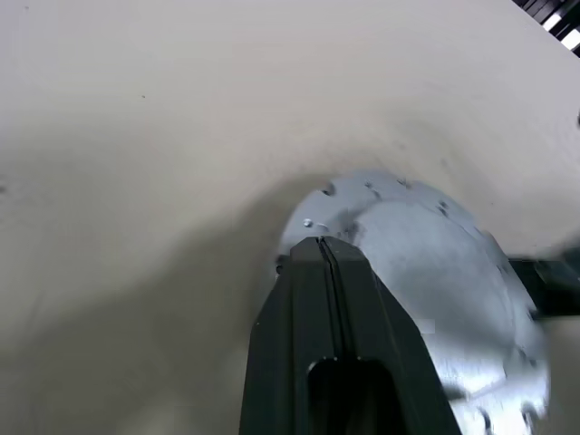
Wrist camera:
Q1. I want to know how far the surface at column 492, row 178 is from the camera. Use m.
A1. roughly 0.193 meters

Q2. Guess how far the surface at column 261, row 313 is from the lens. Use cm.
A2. roughly 6.8 centimeters

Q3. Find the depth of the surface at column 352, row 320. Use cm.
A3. roughly 6.3 centimeters

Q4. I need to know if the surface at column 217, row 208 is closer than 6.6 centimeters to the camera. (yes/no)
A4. no

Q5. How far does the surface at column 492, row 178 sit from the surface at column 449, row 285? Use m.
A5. roughly 0.112 meters

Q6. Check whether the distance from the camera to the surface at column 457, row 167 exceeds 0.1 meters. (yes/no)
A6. yes

